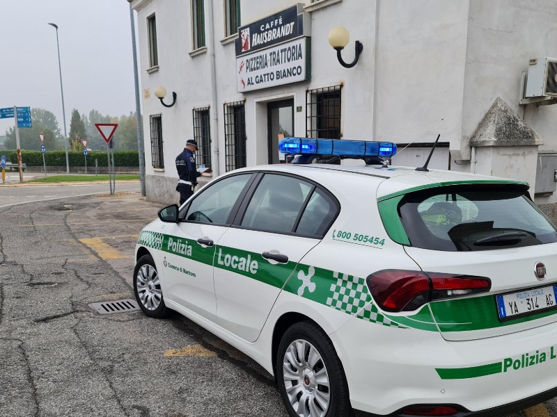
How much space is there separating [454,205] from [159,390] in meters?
2.26

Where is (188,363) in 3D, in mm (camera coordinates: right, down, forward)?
(-685, 1183, 3621)

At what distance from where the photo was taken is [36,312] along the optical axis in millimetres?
4774

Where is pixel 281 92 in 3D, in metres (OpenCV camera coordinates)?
(0.06, -2.37, 9.71)

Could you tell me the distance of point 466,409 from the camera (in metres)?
2.14

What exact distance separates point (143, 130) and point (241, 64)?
7.25m

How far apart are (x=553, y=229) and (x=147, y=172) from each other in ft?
49.9

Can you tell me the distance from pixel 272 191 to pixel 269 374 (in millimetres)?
1344

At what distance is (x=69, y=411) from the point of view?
296cm

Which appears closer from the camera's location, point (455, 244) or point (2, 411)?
point (455, 244)

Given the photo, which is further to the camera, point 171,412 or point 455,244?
point 171,412

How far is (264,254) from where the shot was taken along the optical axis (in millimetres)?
2950

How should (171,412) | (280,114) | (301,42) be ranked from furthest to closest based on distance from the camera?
(280,114), (301,42), (171,412)

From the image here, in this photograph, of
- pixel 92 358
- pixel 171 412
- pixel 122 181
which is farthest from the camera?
pixel 122 181

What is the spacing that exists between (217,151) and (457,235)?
10.4 metres

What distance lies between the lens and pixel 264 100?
408 inches

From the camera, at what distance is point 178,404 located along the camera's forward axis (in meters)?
3.05

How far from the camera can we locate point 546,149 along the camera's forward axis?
7.23 m

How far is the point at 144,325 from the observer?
14.5 feet

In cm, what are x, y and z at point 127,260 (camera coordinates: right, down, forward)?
(-223, 78, 707)

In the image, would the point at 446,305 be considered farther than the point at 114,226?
No

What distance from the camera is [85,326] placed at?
4.38 m

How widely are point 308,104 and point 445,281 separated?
7271 millimetres
